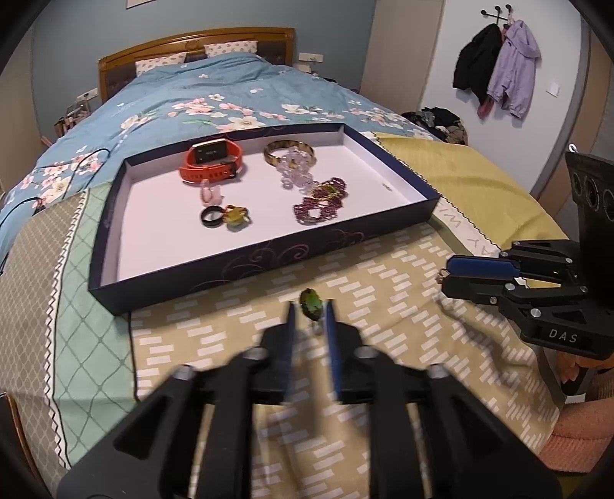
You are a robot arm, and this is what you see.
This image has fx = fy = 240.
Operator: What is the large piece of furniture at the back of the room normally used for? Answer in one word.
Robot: Sleeping
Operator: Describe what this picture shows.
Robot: A gripper reaches towards a small item on a patterned cloth, near an open box of jewellery and a watch, with a bed and hanging jackets in the background.
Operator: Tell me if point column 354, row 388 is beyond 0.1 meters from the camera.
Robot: Nope
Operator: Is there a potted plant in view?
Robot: No, there isn't.
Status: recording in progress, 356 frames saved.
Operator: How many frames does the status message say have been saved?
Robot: 356 frames
